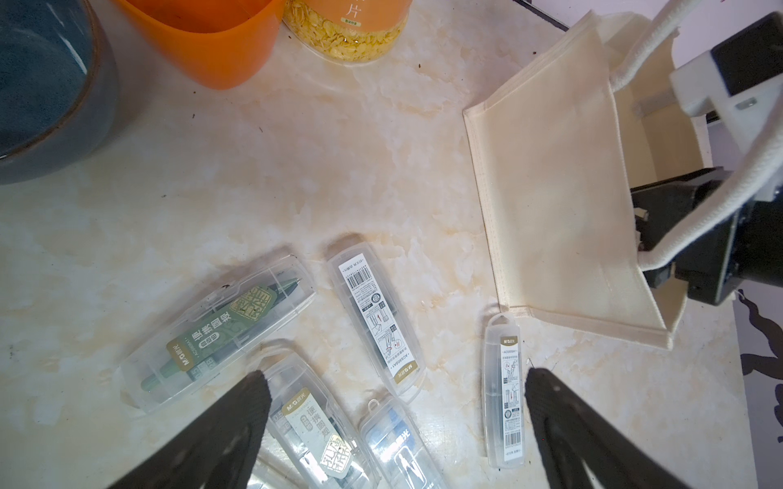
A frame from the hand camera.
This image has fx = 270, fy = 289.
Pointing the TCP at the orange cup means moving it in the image up.
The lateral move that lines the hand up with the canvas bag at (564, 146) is 0.14 meters to the right.
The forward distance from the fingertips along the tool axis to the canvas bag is 0.17 meters.
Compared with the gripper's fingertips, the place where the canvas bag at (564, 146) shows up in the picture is higher.
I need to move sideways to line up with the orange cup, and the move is 0.11 meters to the left.
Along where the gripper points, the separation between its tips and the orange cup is 0.15 meters.
